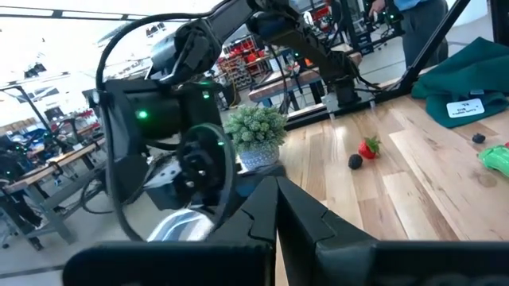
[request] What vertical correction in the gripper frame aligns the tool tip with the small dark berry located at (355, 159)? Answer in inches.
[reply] Down by 4.6 in
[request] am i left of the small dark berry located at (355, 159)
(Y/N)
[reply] Y
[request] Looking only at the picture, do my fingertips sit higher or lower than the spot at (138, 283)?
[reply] Higher
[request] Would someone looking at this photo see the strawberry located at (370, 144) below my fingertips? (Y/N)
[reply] N
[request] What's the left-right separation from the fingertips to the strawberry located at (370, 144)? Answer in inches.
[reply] Right by 7.4 in
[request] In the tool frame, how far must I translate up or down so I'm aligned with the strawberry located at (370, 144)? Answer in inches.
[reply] Down by 3.8 in
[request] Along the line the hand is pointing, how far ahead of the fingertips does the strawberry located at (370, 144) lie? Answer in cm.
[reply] 32.6 cm
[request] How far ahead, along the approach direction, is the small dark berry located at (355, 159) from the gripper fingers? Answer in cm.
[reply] 31.1 cm
